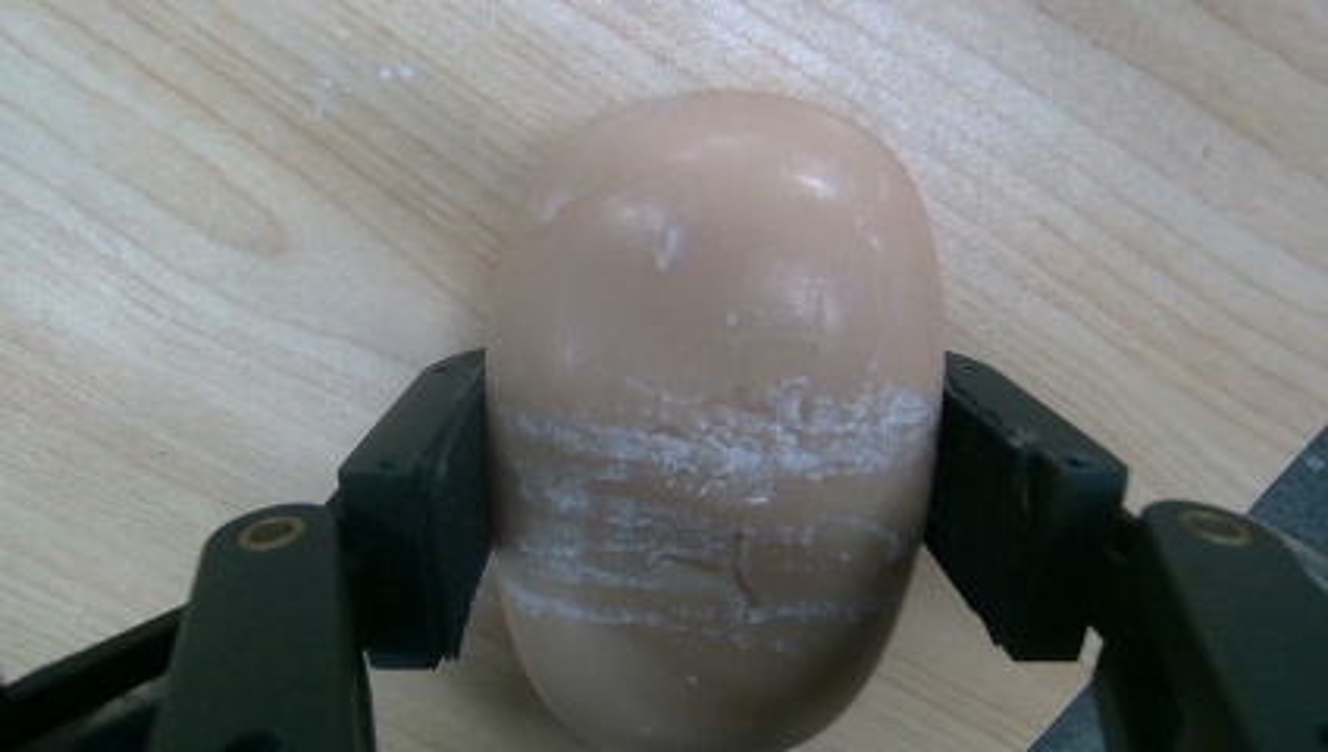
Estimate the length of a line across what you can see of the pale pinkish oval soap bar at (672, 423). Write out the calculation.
Real size ≈ 5.2 cm
Opposite edges: (490, 423), (934, 423)
Size in pixels = 934 - 490 = 444 px
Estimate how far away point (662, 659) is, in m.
0.08
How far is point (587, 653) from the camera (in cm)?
8.3
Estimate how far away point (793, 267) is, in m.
0.07
